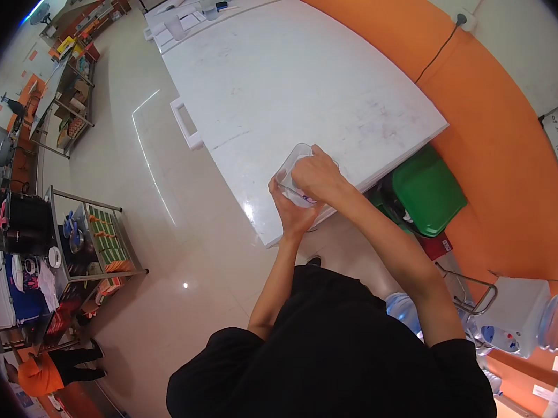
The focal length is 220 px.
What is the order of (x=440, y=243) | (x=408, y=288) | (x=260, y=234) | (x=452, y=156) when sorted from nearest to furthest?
1. (x=408, y=288)
2. (x=260, y=234)
3. (x=452, y=156)
4. (x=440, y=243)

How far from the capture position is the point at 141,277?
4.865 feet

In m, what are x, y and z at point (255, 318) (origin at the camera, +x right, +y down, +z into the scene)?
(-0.053, 0.228, 0.410)

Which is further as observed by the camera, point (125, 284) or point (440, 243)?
point (125, 284)

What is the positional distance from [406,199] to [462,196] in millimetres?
387

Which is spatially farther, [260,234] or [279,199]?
[260,234]

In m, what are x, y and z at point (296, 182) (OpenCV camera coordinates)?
(0.032, -0.049, 0.394)

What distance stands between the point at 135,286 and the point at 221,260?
874mm

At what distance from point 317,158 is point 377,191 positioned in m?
0.774

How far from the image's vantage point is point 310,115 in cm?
63.8

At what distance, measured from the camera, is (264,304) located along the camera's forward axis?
42.7 cm

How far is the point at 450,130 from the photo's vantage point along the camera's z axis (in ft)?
2.209

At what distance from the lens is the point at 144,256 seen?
59.43 inches

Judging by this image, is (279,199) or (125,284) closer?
(279,199)

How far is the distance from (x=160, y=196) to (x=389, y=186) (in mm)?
1630

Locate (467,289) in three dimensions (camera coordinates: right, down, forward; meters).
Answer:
(1.450, 0.616, 1.100)

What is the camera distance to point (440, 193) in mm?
877

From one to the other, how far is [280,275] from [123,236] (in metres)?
1.693

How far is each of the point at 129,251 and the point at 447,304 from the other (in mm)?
1979

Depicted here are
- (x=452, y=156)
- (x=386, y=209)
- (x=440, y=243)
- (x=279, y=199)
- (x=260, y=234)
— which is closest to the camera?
(x=279, y=199)

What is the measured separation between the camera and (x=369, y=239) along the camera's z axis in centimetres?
32.6

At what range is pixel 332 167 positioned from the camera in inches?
14.63

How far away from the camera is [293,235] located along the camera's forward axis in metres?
0.468
